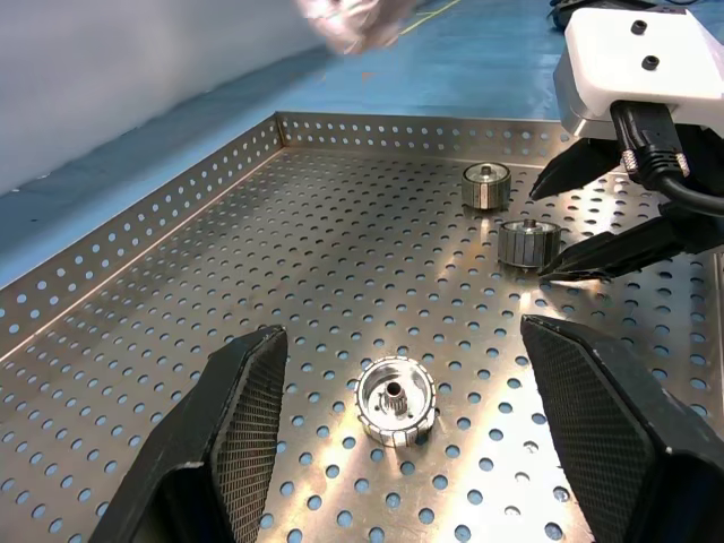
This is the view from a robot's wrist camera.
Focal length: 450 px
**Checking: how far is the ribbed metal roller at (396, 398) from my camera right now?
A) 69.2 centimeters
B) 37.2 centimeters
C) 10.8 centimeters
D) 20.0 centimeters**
D

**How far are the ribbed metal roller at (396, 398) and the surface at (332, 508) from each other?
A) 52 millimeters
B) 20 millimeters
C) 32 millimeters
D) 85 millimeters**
A

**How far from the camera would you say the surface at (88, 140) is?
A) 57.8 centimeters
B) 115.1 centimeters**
A

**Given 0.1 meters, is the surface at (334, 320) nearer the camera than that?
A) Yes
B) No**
B

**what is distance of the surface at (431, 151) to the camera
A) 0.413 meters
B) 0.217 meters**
A

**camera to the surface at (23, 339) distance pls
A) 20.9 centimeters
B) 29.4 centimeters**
B

